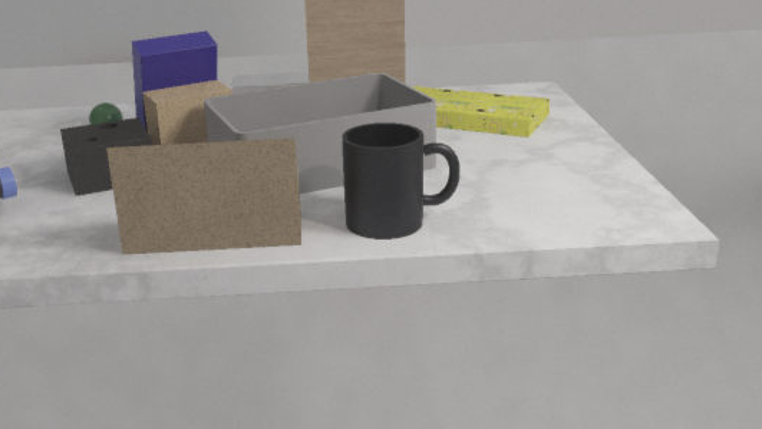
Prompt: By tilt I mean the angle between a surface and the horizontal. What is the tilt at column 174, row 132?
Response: about 90°

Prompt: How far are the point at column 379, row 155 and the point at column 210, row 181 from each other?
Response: about 0.142 m

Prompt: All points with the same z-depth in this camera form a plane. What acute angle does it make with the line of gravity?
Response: about 24°

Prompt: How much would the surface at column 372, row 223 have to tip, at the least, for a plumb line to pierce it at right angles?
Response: about 89°

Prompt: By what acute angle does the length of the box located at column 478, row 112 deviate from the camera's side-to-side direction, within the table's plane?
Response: about 24°

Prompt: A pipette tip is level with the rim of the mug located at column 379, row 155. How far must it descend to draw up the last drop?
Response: about 0.076 m

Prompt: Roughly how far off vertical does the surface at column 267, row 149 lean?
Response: about 0°

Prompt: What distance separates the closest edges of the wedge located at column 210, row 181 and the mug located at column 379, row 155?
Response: about 0.040 m

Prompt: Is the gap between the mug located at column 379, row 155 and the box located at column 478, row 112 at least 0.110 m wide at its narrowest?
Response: yes

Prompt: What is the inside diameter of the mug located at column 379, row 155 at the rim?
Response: about 0.063 m

